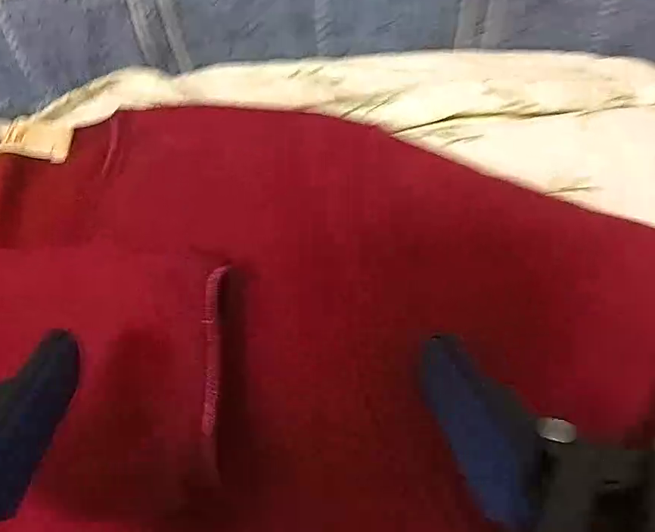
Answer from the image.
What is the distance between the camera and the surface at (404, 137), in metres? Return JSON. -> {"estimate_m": 0.173}
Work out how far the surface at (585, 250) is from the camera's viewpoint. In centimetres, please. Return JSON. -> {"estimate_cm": 14.2}
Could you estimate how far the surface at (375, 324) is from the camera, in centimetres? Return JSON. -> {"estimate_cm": 13.4}
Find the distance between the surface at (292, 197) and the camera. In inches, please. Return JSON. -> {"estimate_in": 6.2}
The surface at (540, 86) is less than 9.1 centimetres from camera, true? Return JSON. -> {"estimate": false}
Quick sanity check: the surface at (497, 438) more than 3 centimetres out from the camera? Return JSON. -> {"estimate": true}
